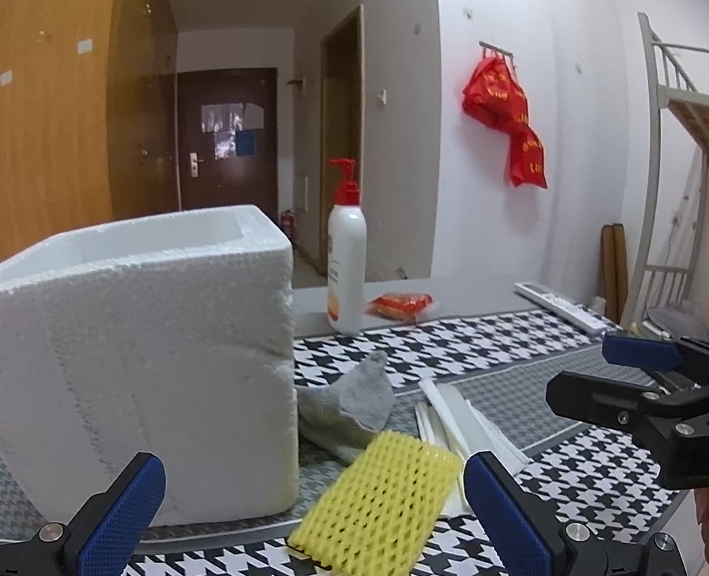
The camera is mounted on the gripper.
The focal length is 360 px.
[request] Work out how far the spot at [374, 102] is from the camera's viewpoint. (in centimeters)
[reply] 185.8 cm.
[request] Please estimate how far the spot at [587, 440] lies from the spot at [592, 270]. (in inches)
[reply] 87.6 in.
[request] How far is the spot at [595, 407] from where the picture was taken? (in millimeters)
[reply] 113 mm.
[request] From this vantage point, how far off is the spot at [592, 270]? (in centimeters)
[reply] 200.4 cm.
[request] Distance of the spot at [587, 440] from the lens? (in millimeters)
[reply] 257 mm.
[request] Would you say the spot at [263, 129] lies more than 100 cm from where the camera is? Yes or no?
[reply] Yes.
